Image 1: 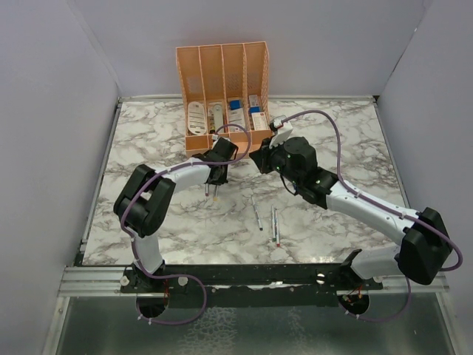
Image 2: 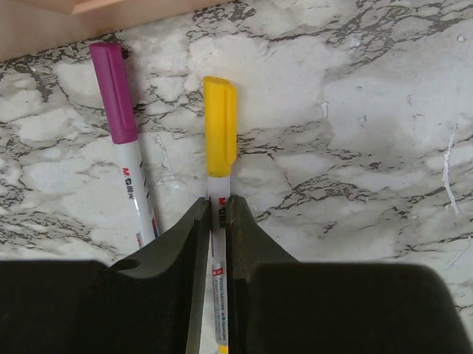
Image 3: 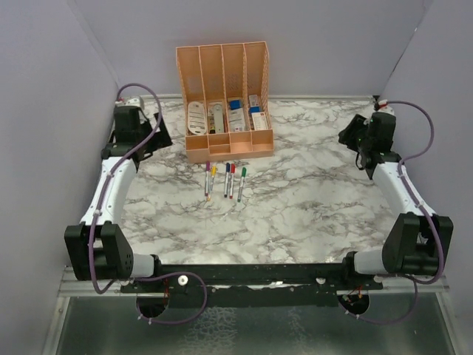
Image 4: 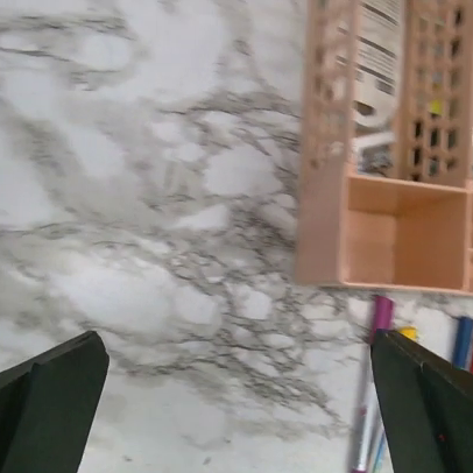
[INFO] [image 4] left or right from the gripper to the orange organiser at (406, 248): right
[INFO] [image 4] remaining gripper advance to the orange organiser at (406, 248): 15.7 cm
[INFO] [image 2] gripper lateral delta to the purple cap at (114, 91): left: 4.1 cm
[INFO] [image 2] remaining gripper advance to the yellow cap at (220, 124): 1.5 cm
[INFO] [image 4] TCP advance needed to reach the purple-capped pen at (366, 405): 6.9 cm
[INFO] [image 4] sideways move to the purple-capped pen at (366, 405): right: 8.9 cm
